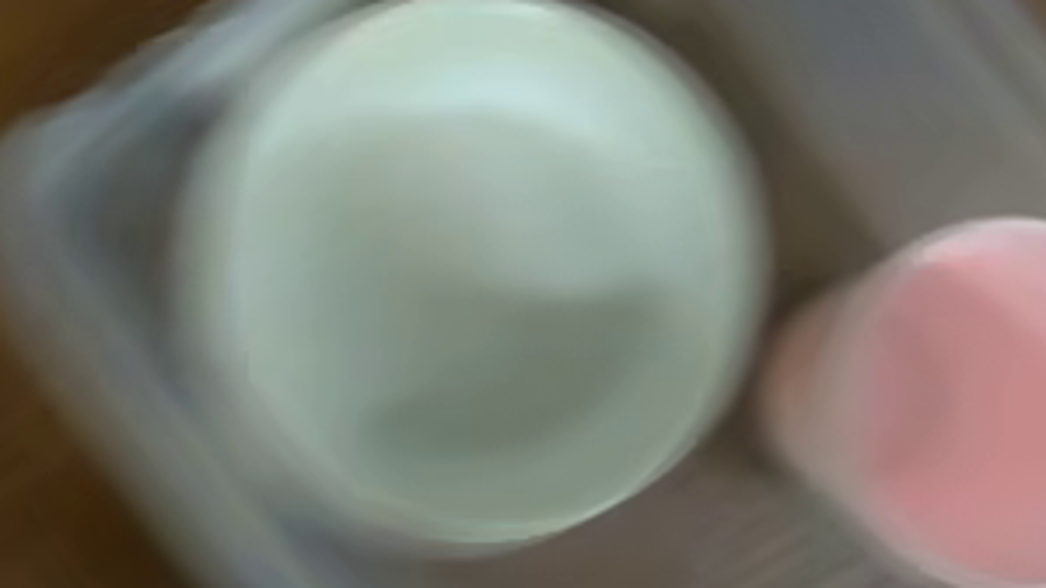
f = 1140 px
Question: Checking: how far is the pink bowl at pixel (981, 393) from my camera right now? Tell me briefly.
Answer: Estimated at 224 millimetres.

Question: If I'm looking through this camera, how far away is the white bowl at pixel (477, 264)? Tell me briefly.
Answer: Approximately 263 millimetres.

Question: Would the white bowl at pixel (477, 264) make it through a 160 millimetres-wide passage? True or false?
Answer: True.

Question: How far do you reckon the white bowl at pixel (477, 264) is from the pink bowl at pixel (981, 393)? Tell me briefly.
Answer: Roughly 111 millimetres in a straight line.

